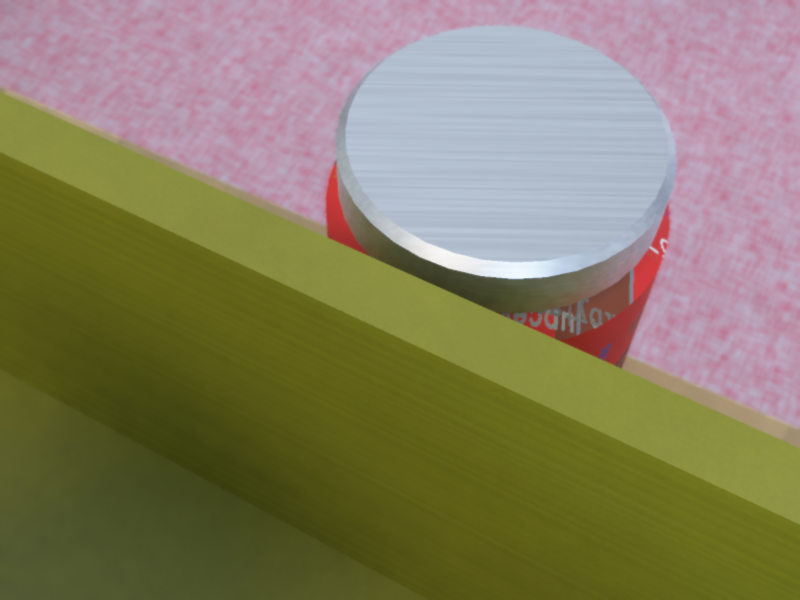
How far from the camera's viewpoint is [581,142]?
0.632 feet

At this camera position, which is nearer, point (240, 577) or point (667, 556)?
point (667, 556)

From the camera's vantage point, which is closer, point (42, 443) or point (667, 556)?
point (667, 556)

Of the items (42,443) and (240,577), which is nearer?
(240,577)

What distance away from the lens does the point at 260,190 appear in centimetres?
144.3

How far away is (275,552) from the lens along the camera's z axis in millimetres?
264

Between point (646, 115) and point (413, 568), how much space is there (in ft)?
0.395

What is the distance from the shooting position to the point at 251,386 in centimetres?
20.9

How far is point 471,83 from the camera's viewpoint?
20.2 centimetres

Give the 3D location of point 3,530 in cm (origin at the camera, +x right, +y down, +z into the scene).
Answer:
(-10.4, 6.1, 26.6)

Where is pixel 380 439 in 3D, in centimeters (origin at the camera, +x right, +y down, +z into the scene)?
(-0.4, 2.7, 19.7)

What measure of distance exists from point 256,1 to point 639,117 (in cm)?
157.3

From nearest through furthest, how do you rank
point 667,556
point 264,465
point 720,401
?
point 667,556, point 264,465, point 720,401

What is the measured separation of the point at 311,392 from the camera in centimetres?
19.7

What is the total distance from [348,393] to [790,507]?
79 mm

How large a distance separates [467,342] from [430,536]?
2.97 inches

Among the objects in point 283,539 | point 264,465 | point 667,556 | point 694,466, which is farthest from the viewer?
point 283,539

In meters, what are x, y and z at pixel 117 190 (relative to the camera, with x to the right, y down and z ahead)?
(-0.050, -0.020, 0.180)

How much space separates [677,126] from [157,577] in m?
1.392

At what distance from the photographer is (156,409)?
0.251 metres

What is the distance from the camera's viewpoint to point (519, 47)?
0.208 meters

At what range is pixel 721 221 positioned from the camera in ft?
4.659

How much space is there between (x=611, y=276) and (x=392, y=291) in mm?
44
